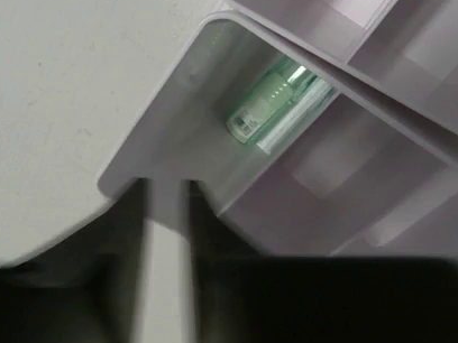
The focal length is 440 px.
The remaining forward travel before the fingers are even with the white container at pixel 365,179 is 70 millimeters.
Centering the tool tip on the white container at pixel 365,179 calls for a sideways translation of 118 millimeters to the right.
